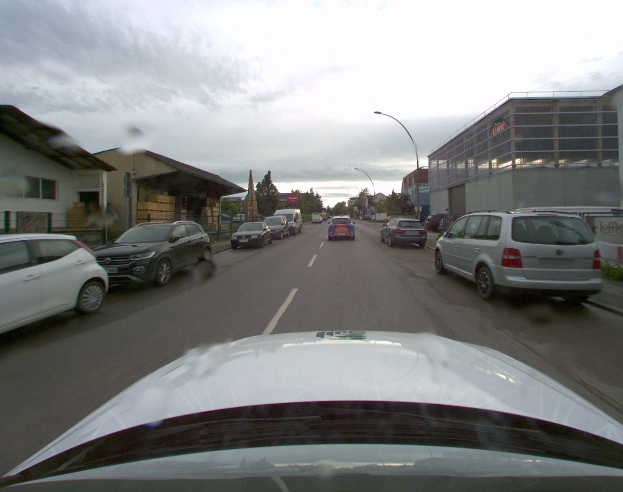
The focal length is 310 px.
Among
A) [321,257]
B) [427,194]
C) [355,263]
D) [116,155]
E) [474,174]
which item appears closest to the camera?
[355,263]

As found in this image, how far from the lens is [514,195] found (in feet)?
89.6

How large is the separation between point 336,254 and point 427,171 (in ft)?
190

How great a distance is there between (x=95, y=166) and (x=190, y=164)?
14.3m

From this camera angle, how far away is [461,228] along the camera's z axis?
21.8 feet

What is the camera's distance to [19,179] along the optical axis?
2130 centimetres

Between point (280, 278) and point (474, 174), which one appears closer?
point (280, 278)

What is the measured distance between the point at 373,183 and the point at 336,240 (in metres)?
37.0

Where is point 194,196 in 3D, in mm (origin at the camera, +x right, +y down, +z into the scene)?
(-15759, -6783, 42696)

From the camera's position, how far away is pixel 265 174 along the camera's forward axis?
4919 cm

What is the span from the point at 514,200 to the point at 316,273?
27.5 m

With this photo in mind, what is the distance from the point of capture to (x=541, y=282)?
4.59 m

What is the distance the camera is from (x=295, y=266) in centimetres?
975

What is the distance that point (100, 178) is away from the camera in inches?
824

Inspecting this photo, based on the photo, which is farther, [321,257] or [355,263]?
[321,257]

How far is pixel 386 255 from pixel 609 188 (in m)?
30.0

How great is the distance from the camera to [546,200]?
26.8 meters

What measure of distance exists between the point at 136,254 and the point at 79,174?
18508 millimetres

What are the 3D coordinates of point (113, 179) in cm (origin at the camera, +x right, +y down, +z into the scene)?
(-1560, -528, 2537)

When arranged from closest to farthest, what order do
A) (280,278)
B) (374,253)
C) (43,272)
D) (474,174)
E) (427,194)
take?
(43,272) < (280,278) < (374,253) < (474,174) < (427,194)

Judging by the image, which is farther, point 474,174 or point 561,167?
point 474,174

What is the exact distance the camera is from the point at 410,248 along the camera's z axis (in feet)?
47.0

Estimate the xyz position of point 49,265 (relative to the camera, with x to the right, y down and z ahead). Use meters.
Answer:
(-3.94, 0.26, 5.07)
